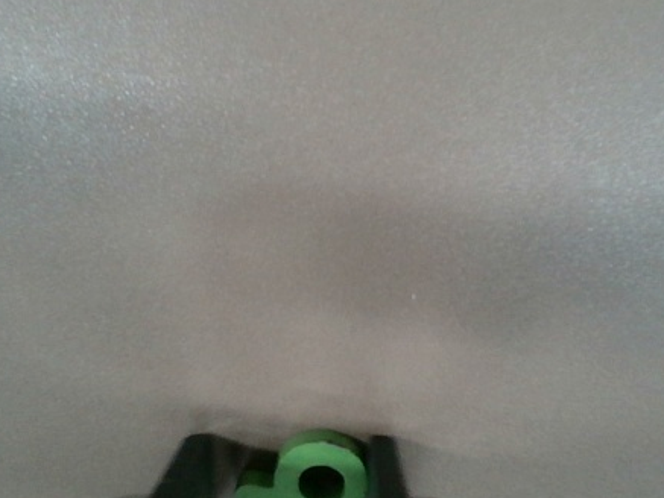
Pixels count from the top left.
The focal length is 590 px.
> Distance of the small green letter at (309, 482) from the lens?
about 14.9 centimeters
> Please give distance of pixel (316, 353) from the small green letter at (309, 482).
about 3.4 centimeters
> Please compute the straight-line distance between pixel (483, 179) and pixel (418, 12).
about 4.1 centimeters
